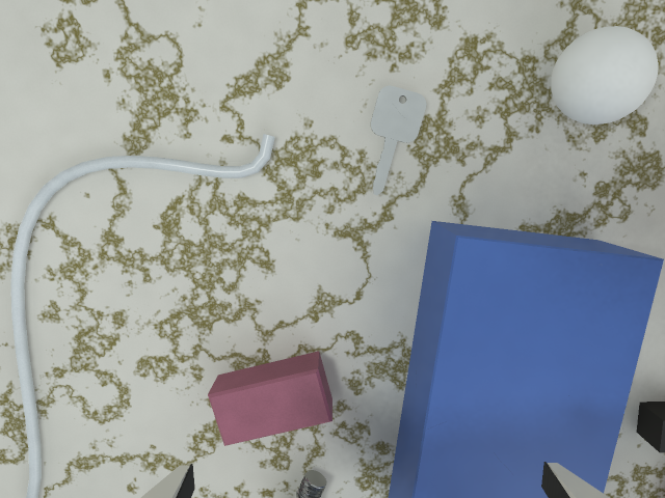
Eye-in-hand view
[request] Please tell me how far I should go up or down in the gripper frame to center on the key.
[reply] 10.8cm up
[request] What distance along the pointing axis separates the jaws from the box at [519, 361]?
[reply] around 7.1cm
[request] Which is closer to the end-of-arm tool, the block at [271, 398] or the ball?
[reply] the block
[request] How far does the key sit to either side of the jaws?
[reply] 2.1cm right
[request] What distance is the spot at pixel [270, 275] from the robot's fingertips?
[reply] around 13.4cm
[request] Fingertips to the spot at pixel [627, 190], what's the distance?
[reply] around 20.6cm
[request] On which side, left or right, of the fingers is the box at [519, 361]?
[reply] right
